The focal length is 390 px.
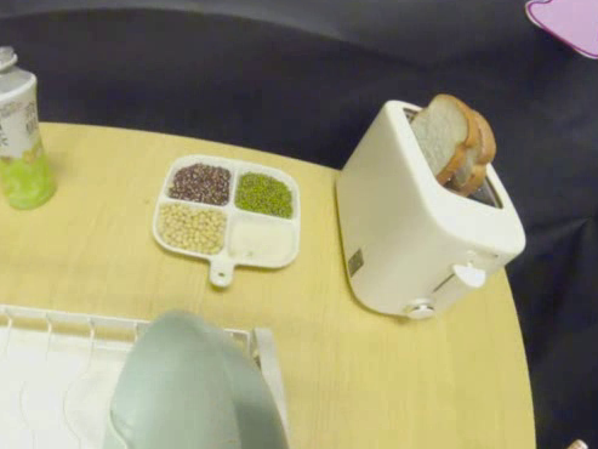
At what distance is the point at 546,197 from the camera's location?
70.4 centimetres

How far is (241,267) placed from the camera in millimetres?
423

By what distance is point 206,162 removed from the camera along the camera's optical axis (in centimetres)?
52.2

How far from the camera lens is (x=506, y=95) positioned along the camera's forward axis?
541 millimetres

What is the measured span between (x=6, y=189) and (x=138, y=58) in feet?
0.936

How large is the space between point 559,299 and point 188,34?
37.34 inches

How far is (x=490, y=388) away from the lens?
428mm

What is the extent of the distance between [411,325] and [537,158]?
47.0 centimetres

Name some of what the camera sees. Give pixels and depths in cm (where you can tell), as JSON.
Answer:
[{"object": "pale green plate", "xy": [194, 425]}, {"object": "wooden table", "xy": [382, 390], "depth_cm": 38.3}]

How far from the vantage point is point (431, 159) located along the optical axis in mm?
394

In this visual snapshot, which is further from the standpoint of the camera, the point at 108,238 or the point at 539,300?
the point at 539,300

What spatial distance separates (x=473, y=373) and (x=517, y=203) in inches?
18.01

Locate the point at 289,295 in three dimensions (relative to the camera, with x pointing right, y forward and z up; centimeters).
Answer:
(-1.0, 42.4, -8.9)

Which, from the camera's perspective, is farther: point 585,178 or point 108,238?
point 585,178

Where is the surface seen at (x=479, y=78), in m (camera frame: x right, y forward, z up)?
(0.278, 0.523, 0.280)

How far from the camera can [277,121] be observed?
604mm

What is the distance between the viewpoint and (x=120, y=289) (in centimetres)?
35.8

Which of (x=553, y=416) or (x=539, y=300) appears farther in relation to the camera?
(x=539, y=300)
